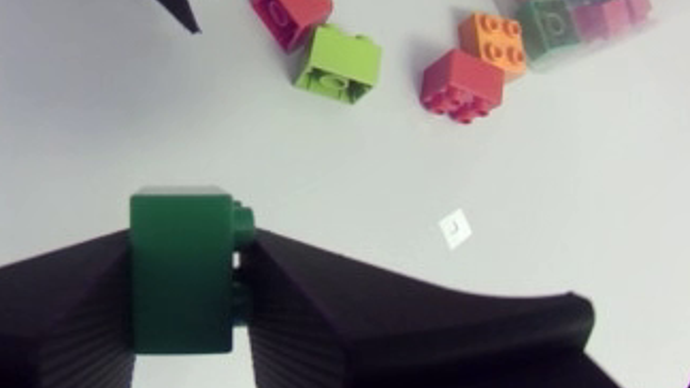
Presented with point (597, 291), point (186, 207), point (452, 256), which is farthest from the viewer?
point (597, 291)

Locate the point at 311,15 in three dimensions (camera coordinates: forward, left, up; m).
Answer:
(0.200, 0.012, 0.076)

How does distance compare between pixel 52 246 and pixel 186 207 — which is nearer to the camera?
pixel 186 207

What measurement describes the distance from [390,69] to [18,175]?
0.621 feet

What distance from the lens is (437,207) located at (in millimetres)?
244

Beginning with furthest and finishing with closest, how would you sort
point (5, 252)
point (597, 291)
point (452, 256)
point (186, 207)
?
point (597, 291)
point (452, 256)
point (5, 252)
point (186, 207)

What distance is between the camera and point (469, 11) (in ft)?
0.87

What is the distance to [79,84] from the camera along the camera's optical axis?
19.3 centimetres

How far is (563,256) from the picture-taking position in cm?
27.0

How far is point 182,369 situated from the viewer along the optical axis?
198mm

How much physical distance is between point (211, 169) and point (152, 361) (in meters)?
0.09

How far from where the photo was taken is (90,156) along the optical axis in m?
0.19

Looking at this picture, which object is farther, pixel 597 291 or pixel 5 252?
pixel 597 291

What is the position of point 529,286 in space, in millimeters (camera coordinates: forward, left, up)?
(260, -107, -54)

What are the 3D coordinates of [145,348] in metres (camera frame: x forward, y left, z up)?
(0.085, 0.036, -0.031)

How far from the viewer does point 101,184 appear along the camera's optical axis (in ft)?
0.63

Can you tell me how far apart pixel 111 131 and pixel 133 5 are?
2.55 inches

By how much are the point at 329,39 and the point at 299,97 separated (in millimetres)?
36

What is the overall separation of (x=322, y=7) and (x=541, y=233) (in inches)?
6.88

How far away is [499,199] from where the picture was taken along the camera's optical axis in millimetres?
257

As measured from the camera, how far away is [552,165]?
273 millimetres

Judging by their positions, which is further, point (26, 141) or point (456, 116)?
point (456, 116)

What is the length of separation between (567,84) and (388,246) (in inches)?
6.35
